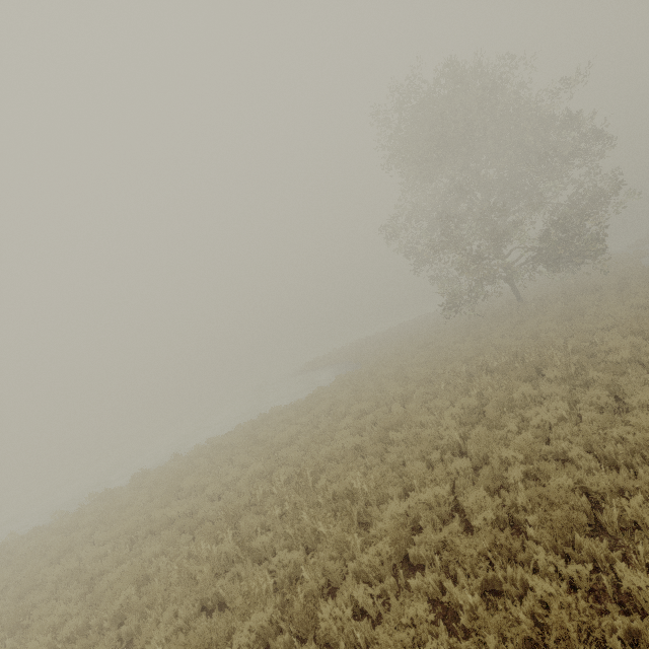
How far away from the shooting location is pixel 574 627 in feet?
11.7

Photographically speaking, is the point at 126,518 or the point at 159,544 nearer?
the point at 159,544

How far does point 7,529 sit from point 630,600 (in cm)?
2675

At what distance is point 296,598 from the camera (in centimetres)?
527

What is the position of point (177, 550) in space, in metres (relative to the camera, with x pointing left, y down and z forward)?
(4.00, 6.15, 8.85)

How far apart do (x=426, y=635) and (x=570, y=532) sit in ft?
8.66

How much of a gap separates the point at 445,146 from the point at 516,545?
21.2 metres

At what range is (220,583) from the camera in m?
6.54

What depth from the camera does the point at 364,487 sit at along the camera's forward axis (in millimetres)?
7762

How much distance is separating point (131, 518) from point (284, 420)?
786 cm

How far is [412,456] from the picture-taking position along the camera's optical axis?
882 cm

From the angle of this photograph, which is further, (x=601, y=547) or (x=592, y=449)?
(x=592, y=449)

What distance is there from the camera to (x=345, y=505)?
7.83 m

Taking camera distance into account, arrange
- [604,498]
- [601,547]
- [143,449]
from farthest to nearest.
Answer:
[143,449] → [604,498] → [601,547]

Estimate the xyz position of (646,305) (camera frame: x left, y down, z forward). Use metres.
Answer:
(-14.15, -0.82, 14.26)

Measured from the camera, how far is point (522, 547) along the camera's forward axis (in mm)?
5262

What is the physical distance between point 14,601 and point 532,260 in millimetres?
29601

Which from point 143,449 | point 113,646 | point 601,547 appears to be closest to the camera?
point 601,547

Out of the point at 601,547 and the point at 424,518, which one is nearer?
the point at 601,547

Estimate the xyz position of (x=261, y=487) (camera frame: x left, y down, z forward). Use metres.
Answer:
(1.96, 5.04, 10.05)
